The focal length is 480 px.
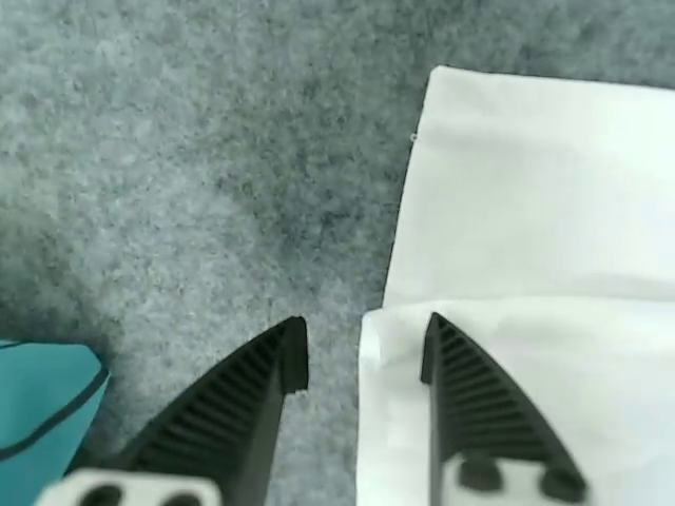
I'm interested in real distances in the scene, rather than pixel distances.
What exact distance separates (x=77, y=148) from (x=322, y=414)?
0.362ft

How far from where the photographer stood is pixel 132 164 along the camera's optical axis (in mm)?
137

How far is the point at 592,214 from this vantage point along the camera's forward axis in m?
0.132

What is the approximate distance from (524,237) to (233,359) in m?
0.086

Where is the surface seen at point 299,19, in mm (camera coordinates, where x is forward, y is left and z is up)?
(123, 7, 59)

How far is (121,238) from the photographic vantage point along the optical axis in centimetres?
14.5

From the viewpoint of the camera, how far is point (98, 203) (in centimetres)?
14.2

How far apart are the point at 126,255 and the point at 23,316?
41mm

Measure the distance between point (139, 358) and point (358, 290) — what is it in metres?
0.076

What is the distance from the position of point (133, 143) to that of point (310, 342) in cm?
8.0

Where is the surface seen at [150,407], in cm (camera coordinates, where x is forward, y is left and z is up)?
(16.5, 6.1, -5.4)

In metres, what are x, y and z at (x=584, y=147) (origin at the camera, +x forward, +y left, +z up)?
(0.126, -0.067, 0.027)

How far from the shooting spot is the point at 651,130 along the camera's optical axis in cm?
12.3

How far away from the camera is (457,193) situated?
0.135 m

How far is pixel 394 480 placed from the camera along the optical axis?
159 millimetres

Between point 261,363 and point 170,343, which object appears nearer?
point 261,363

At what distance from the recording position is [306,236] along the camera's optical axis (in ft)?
0.473

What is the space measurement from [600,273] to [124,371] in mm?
152

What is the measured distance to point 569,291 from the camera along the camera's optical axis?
0.460 feet
